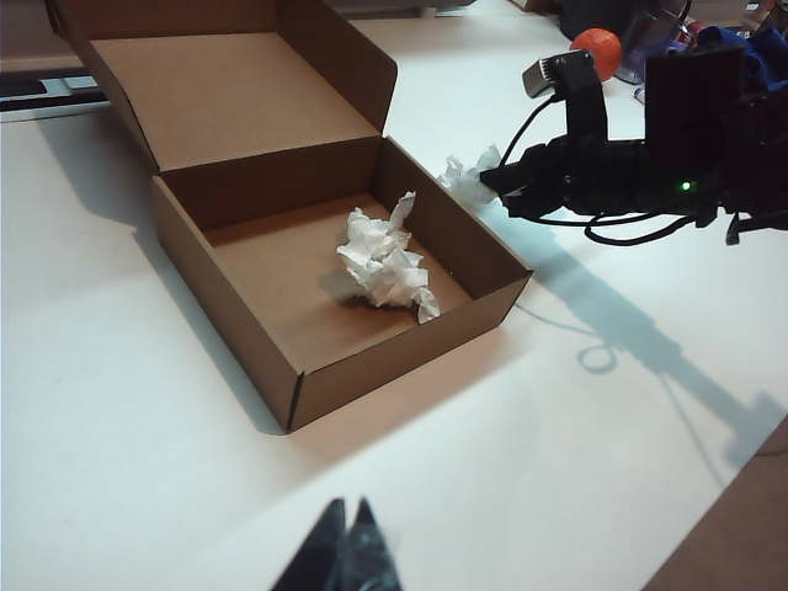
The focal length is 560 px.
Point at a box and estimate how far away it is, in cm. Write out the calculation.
Location: (253, 101)
Edge pixels: (159, 238), (393, 85)
Size in pixels = √((393 - 159)² + (238 - 85)²) = 280 px
Real size ≈ 22.6 cm
Distance = focal length · real size / size in pixels = 560 · 22.6 / 280 = 45.2 cm
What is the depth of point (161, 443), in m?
0.32
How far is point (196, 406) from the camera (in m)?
0.34
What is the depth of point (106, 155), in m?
0.46
